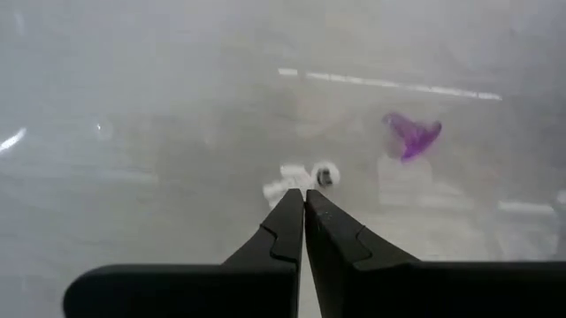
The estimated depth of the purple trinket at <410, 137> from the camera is 141 mm.
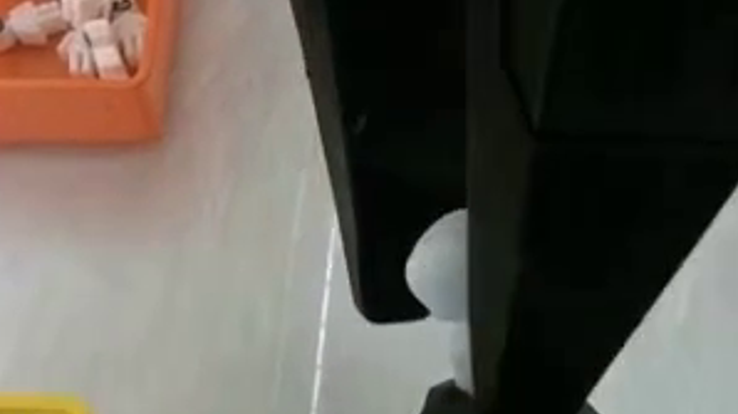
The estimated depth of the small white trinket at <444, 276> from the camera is 101 mm.
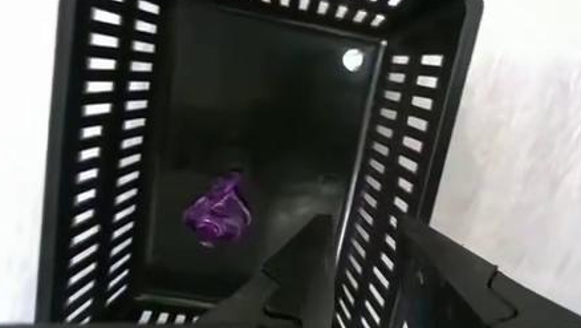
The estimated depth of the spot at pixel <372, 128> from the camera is 171 mm.
